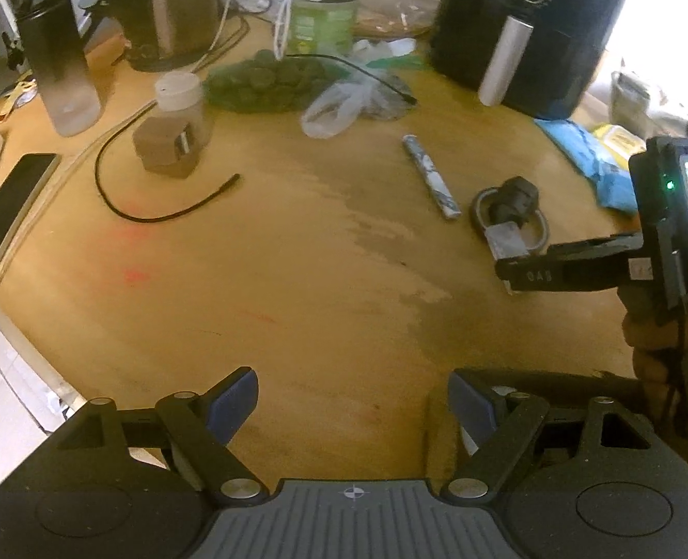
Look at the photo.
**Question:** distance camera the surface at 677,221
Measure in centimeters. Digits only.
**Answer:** 14

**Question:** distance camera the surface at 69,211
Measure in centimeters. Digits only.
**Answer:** 32

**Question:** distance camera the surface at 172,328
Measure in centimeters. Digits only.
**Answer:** 28

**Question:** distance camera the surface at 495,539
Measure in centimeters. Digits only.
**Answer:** 4

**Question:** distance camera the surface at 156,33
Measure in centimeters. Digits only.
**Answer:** 41

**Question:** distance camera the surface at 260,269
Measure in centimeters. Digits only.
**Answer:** 31

